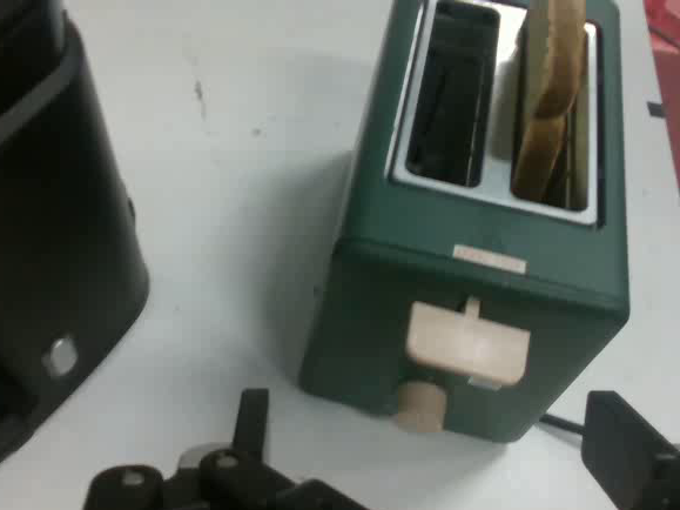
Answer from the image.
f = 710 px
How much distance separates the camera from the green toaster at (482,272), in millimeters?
Close to 297 millimeters.
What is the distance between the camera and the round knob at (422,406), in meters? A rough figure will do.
It's roughly 0.37 meters from the lens.
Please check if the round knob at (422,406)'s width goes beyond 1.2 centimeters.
Yes.
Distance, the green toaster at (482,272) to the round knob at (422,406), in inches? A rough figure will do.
Straight line: 4 inches.
